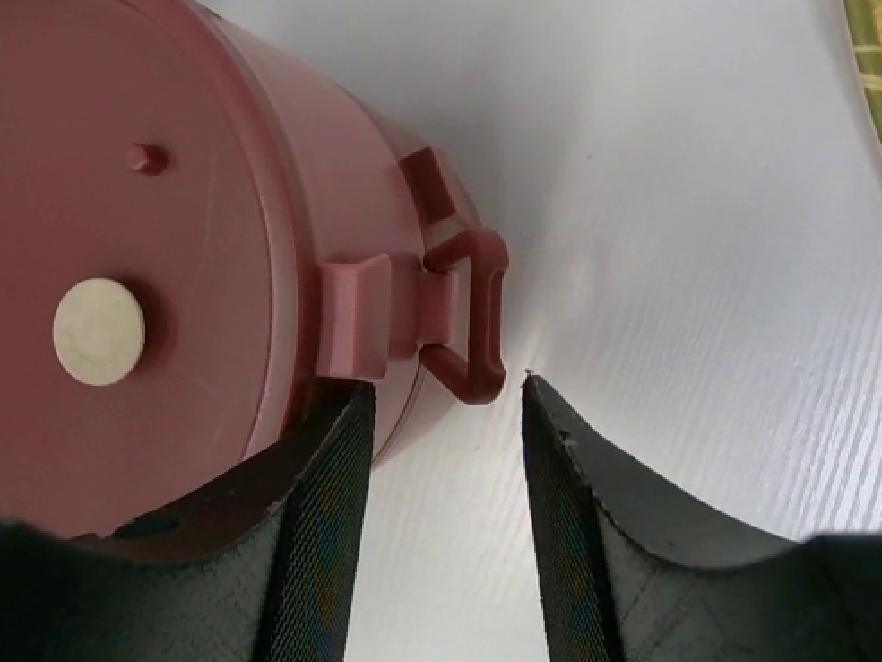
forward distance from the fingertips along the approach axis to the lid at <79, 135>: 34 mm
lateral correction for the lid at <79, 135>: left
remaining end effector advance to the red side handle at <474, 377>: 8 mm
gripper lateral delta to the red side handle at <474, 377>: right 7 mm
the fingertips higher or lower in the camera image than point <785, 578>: higher
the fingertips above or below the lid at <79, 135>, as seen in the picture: below
